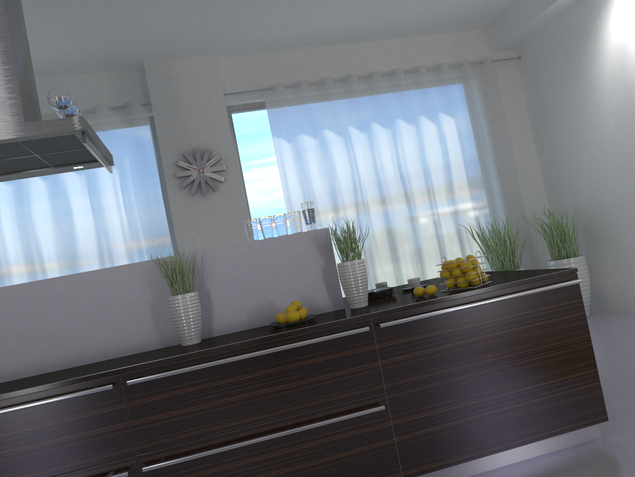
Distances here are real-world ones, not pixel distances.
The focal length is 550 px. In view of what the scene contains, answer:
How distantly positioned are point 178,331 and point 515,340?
161cm

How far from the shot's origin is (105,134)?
559cm

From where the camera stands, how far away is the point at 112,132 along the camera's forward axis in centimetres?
563

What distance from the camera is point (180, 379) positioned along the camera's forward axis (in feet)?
7.61

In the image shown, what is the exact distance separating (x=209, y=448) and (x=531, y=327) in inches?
62.6

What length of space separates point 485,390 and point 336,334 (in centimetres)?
78

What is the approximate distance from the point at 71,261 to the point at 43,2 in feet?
7.91

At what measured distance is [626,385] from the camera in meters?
3.45

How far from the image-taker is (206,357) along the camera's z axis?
2.35 meters

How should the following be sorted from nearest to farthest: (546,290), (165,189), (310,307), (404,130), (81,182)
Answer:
1. (546,290)
2. (310,307)
3. (81,182)
4. (165,189)
5. (404,130)

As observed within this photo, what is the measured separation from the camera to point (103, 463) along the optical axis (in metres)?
2.23

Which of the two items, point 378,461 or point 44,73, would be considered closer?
point 378,461

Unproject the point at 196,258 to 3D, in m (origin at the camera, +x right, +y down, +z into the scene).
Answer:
(-0.62, 0.10, 2.83)

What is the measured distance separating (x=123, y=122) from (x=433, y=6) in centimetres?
344

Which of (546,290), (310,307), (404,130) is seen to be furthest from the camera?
(404,130)

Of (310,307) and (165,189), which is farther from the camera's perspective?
(165,189)

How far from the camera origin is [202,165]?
5669mm

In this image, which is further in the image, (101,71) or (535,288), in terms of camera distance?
(101,71)

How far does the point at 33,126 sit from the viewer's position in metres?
2.79

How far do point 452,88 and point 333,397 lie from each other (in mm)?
4898

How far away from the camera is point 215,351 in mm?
2355

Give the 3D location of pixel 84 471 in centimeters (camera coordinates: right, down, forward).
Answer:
(-94, 94, 222)

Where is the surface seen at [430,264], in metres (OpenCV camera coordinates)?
(1.28, 0.30, 6.23)
